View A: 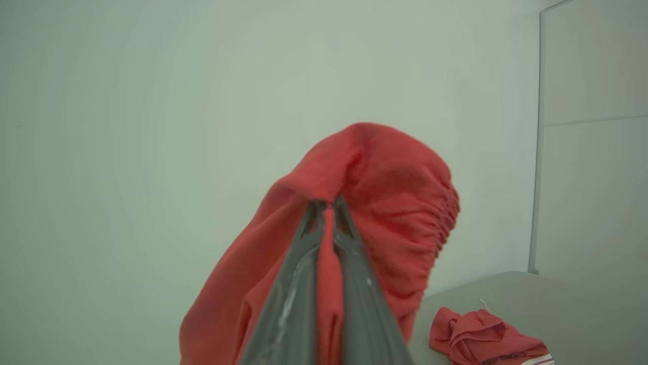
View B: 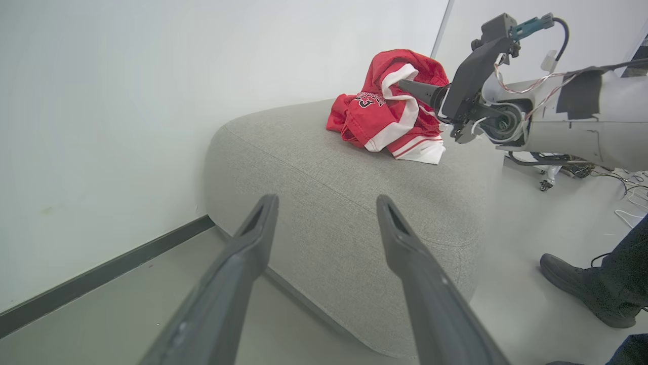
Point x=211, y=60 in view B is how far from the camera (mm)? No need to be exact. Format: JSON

{"answer_mm": 487}

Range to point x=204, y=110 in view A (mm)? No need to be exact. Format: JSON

{"answer_mm": 478}

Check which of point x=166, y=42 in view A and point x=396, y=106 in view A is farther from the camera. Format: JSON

{"answer": "point x=396, y=106 in view A"}

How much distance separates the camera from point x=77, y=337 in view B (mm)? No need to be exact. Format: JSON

{"answer_mm": 420}

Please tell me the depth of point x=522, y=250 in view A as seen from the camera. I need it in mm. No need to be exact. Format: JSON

{"answer_mm": 1008}

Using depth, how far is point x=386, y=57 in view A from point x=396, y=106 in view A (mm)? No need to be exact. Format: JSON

{"answer_mm": 136}

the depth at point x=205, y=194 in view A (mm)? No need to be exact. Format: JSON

{"answer_mm": 505}

